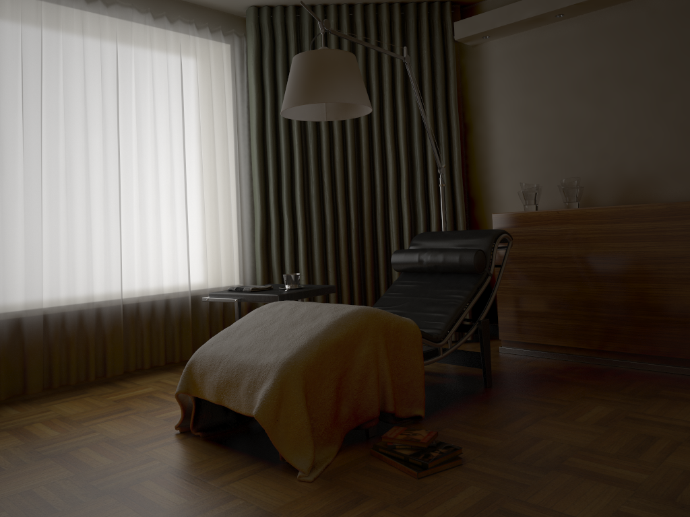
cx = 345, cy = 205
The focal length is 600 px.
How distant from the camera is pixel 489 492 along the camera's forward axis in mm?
1838

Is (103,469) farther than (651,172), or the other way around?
(651,172)

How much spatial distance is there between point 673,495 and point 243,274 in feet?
9.83

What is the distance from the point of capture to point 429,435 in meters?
2.14

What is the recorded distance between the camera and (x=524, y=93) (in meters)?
4.17

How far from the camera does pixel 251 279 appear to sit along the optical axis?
429 cm

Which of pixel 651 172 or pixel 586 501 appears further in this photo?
pixel 651 172

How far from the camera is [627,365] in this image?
3.28 meters

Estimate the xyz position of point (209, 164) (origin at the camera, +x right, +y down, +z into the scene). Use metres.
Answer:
(-0.94, -0.28, 4.10)

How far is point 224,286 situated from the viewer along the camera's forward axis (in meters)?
4.14

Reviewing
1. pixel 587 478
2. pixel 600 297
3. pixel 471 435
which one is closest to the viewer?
pixel 587 478

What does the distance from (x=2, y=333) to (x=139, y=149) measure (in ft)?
4.23

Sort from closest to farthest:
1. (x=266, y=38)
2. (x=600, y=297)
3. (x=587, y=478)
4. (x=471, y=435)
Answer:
1. (x=587, y=478)
2. (x=471, y=435)
3. (x=600, y=297)
4. (x=266, y=38)

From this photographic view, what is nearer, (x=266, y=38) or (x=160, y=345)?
(x=160, y=345)

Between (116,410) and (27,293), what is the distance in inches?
32.8

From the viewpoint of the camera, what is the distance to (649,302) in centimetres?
319

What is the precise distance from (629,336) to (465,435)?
1.44m

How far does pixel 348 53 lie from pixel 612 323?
82.3 inches

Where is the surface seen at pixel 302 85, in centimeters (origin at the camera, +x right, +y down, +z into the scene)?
(-19, -55, 275)

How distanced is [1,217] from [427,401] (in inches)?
93.5

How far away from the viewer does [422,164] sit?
14.0 ft

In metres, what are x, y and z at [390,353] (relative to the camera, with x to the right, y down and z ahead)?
(0.19, 0.62, 2.49)

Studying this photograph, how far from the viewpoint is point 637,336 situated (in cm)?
324
